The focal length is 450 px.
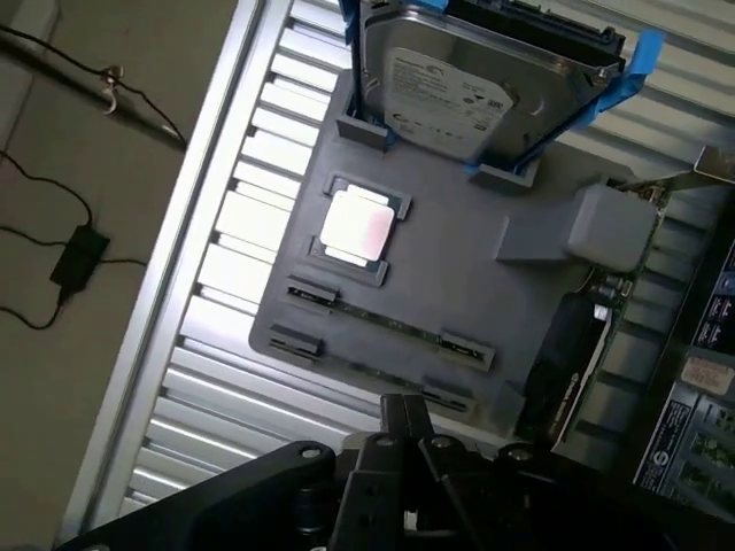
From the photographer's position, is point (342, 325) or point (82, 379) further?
point (82, 379)

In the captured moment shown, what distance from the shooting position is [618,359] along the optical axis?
322 mm

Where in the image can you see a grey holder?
[459, 276]

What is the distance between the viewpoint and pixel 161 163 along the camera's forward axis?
1158 mm

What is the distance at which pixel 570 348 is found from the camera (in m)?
0.25

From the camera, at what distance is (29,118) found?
3.830ft

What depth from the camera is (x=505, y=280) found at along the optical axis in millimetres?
311

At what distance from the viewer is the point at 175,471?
0.33m

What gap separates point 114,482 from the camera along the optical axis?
12.97 inches

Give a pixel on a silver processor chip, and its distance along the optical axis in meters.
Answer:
[360, 224], 0.298 meters

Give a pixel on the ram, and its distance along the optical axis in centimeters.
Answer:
(386, 321), 31.1 centimeters

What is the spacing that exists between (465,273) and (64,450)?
134.2cm

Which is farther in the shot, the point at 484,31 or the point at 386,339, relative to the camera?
the point at 386,339

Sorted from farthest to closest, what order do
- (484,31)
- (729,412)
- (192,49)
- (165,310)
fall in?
(192,49)
(165,310)
(729,412)
(484,31)

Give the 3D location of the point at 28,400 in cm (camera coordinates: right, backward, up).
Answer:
(-91.4, -120.7, -32.2)

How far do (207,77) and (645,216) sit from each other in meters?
1.21

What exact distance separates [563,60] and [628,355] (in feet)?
0.78

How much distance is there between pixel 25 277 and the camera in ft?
3.90

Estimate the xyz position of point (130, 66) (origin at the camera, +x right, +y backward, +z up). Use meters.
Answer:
(-0.608, -1.151, 0.553)

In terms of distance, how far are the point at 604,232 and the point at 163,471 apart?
1.075ft
